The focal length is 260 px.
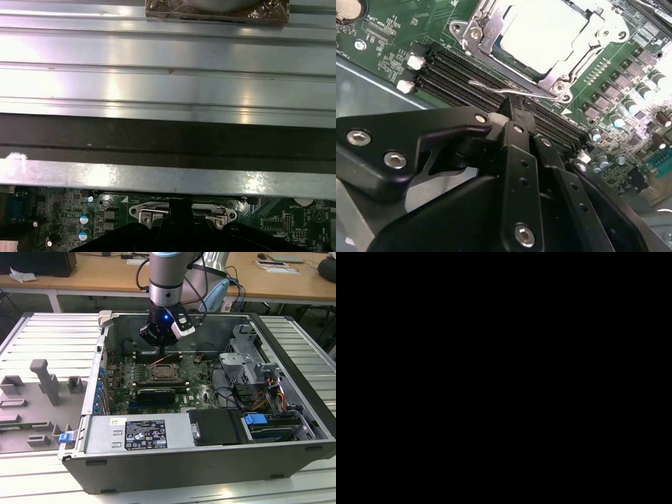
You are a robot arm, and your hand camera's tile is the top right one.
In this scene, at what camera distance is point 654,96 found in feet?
0.629

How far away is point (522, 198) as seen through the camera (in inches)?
2.95

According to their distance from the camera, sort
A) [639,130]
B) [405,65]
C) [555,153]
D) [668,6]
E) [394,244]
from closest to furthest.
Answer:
[394,244] → [555,153] → [668,6] → [405,65] → [639,130]

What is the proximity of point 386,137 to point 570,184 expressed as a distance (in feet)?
0.213

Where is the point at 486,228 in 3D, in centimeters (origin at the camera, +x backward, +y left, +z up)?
(-6.8, 0.5, -2.7)

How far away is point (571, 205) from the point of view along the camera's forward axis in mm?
82

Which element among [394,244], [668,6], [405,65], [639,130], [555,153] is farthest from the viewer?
[639,130]

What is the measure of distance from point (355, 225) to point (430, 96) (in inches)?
5.48

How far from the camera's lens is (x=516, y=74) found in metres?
0.184

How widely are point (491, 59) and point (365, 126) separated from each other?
0.385 feet

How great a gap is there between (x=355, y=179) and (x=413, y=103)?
0.435 feet

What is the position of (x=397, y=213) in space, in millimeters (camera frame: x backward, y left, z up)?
(-67, 29, -24)

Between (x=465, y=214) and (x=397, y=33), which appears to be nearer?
(x=465, y=214)

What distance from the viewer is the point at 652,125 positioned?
0.205 metres

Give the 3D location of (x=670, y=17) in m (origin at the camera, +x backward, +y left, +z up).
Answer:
(-0.158, -0.104, 0.068)

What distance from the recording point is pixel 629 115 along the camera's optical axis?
0.662 feet

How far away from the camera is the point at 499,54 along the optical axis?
0.175 meters

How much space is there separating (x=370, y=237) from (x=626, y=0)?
0.177m

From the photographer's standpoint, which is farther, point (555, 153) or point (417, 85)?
point (417, 85)

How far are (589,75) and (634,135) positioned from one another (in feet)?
0.234

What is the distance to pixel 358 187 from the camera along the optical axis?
0.219 ft

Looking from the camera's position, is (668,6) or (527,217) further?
(668,6)

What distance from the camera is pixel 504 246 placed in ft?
0.191
